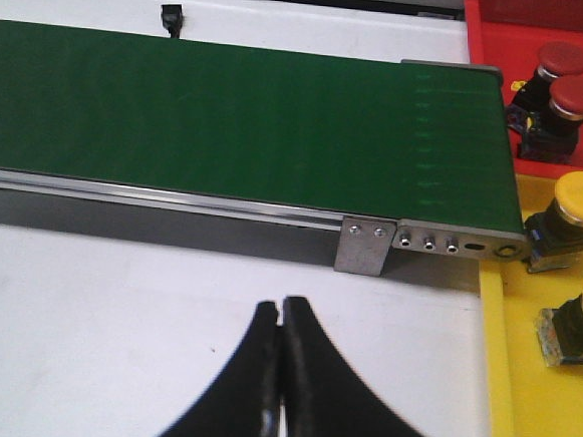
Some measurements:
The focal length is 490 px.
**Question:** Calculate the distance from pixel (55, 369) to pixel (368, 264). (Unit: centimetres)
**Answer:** I'd say 21.6 centimetres.

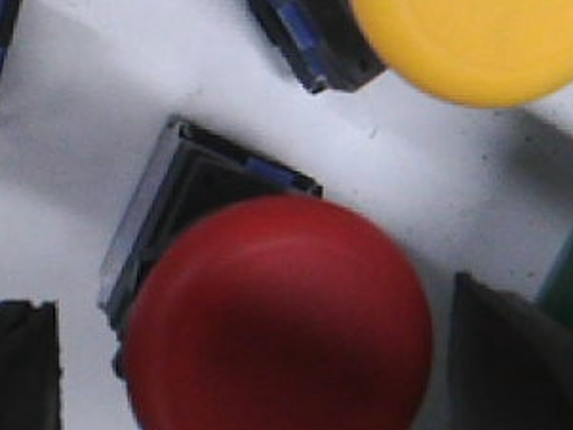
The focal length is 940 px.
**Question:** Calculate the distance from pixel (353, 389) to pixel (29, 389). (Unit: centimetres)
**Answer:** I'd say 3.9 centimetres.

